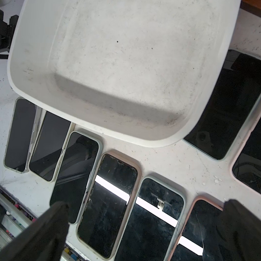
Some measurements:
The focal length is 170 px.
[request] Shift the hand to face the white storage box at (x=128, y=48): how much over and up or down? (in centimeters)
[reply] Lining up the fingers on the white storage box at (x=128, y=48) means moving them 3.3 cm left and 5.5 cm up.
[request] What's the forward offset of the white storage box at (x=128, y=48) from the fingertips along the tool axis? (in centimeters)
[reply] The fingertips would draw level with the white storage box at (x=128, y=48) after a forward move of 26.9 cm.
